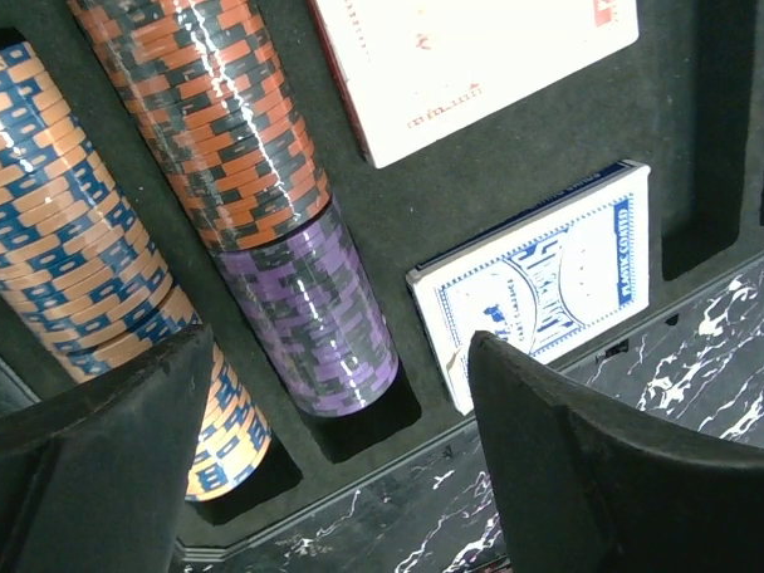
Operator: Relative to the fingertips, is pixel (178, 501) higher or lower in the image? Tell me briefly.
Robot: Pixel (178, 501) is lower in the image.
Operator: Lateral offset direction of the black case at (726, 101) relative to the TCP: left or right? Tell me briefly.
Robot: My answer: right.
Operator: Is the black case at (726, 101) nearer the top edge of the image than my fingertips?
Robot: Yes.
